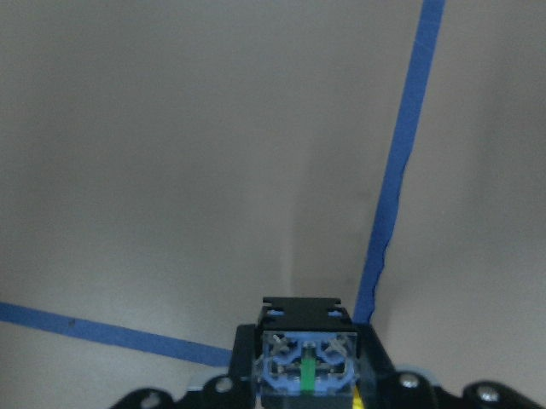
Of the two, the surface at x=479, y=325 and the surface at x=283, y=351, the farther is the surface at x=479, y=325.
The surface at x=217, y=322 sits 190 millimetres from the camera.
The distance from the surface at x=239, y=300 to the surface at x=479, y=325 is 112 millimetres.
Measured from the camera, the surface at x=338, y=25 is 178 millimetres away.
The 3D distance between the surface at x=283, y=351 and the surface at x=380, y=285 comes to 67 millimetres.
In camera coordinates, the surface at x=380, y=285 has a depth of 185 millimetres.
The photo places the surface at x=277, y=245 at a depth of 186 millimetres.
